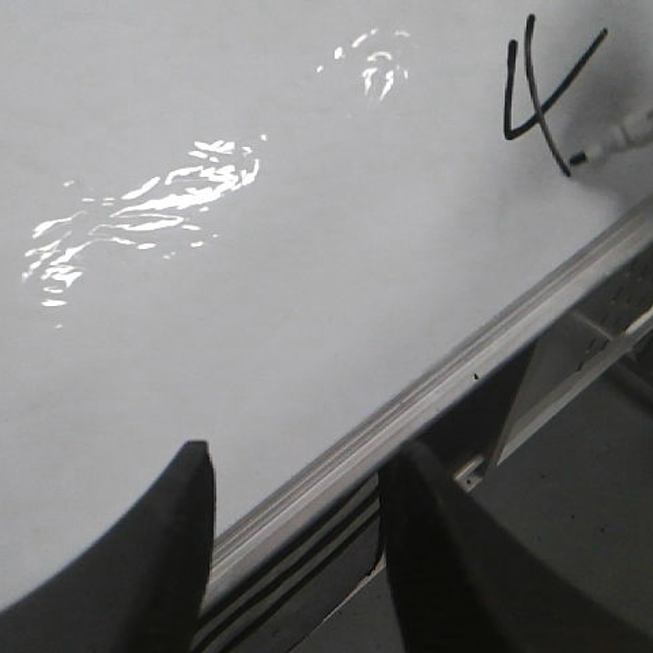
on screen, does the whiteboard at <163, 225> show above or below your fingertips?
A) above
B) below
A

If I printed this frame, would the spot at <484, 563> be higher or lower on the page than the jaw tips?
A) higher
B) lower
B

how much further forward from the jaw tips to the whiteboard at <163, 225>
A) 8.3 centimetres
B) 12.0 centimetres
B

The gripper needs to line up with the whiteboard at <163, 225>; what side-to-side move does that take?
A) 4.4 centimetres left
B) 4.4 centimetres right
A

